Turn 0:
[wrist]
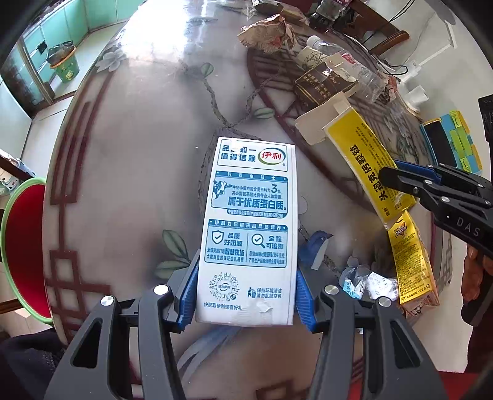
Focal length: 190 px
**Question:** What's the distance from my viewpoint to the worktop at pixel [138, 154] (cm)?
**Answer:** Around 14.5 cm.

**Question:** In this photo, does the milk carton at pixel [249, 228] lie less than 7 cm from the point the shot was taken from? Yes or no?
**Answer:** No.

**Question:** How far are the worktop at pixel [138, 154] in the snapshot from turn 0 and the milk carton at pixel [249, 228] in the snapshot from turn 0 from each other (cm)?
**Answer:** It comes to 12.3 cm.

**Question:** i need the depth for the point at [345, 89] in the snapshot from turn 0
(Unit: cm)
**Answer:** Estimated at 18.4 cm.

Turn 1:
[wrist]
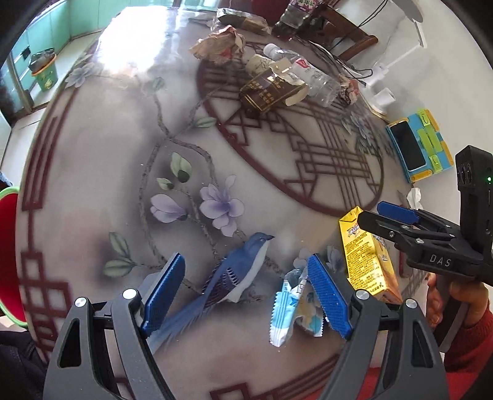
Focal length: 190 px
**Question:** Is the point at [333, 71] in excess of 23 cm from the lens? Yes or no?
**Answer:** Yes.

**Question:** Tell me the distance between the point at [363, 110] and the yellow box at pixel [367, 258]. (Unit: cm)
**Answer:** My estimate is 46.8 cm.

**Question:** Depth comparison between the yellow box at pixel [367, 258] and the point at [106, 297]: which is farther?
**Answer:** I think the yellow box at pixel [367, 258].

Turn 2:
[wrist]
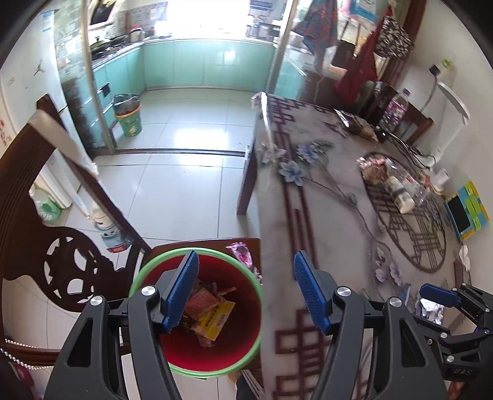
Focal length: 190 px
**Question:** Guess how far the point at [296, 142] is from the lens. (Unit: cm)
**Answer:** It's about 43.2 cm away.

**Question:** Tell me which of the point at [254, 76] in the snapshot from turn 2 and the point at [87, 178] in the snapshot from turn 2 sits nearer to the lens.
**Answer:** The point at [87, 178] in the snapshot from turn 2 is nearer the lens.

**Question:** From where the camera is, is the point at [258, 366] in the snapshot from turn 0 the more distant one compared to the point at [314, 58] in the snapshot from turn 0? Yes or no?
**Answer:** No.

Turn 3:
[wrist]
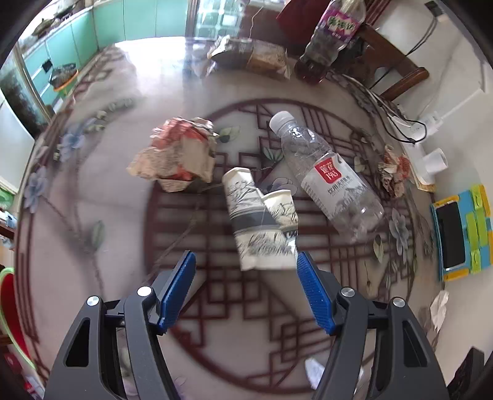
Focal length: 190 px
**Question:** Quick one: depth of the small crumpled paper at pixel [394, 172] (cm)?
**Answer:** Somewhere near 23.7 cm.

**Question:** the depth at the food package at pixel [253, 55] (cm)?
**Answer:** About 24.5 cm.

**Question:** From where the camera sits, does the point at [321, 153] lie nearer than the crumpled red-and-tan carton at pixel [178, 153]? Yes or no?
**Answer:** No.

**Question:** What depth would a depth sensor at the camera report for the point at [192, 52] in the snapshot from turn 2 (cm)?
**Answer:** Estimated at 167.6 cm.

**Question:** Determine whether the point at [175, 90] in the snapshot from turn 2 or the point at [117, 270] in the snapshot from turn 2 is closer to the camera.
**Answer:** Looks like the point at [117, 270] in the snapshot from turn 2.

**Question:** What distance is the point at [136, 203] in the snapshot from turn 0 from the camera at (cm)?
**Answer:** I'd estimate 13.7 cm.

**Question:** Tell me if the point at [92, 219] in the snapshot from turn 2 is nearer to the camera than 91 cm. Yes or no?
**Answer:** Yes.

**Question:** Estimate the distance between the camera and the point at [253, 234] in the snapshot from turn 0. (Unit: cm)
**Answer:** Close to 9.6 cm.

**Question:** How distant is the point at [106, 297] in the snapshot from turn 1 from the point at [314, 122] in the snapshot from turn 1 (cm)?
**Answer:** Approximately 36.3 cm.

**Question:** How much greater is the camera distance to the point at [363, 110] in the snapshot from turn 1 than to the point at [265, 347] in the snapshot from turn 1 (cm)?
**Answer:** Close to 25.6 cm.

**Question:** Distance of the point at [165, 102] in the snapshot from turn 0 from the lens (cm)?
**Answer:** 16.1 cm from the camera.

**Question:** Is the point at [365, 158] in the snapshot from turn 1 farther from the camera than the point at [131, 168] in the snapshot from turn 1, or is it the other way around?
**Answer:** The point at [365, 158] in the snapshot from turn 1 is further.

